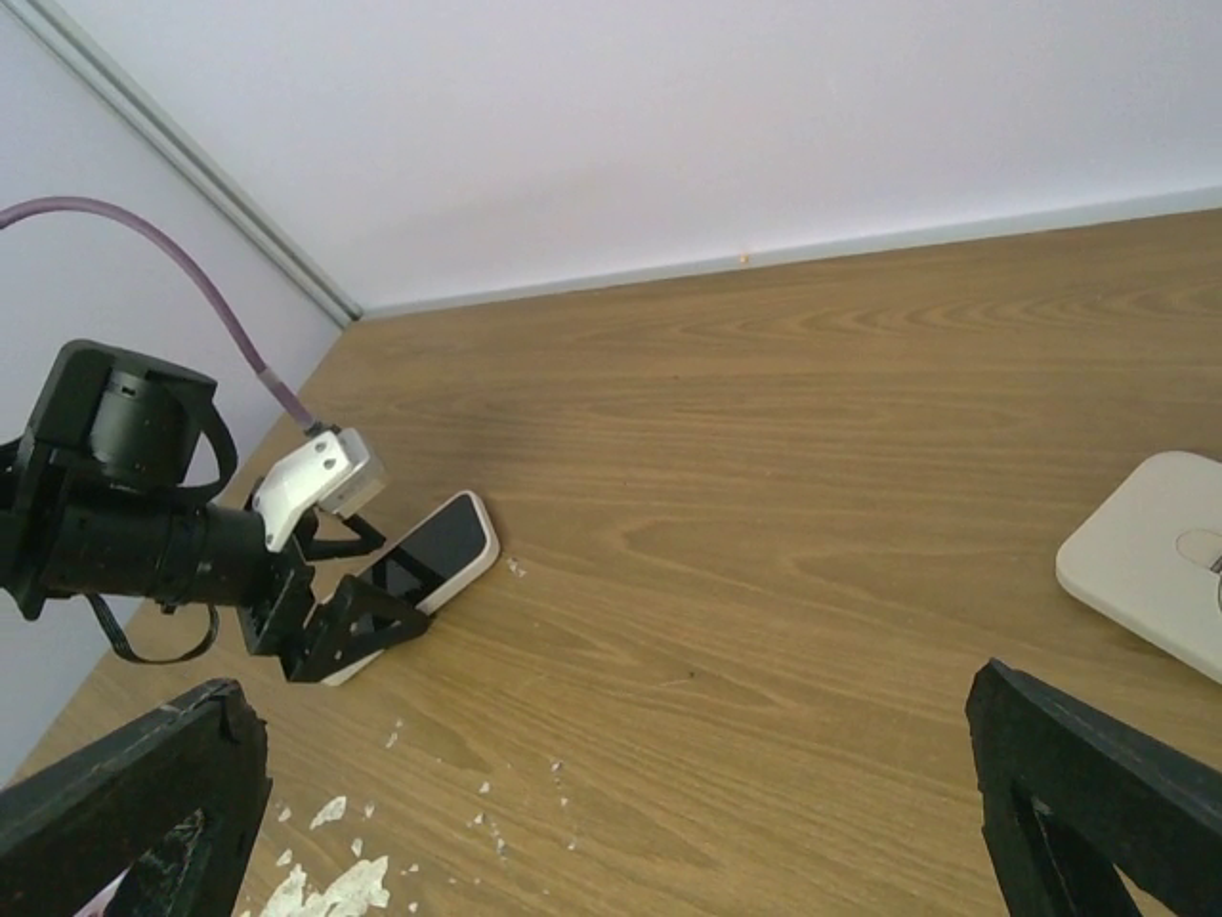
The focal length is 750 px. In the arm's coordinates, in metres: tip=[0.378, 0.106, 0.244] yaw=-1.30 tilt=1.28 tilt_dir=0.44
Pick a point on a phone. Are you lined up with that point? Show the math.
Phone: pixel (455, 545)
Where the gripper would land if lowered straight down: below the image
Gap right in the image ≈ -0.239 m
Gap up in the image ≈ 0.267 m
Image right, in the arm's axes = (cos(yaw), sin(yaw)) = (cos(-1.30), sin(-1.30)) = (0.267, -0.964)
Image up, in the arm's axes = (-sin(yaw), cos(yaw)) = (0.964, 0.267)
Move = gap right × image right + gap up × image up = -0.239 × (0.267, -0.964) + 0.267 × (0.964, 0.267) = (0.194, 0.302) m
New position = tip + move = (0.378, 0.106) + (0.194, 0.302) = (0.572, 0.408) m
Distance to move = √(0.194² + 0.302²) = 0.359 m
Lined up (within 0.02 m)? 0.359 ≥ 0.02, so no
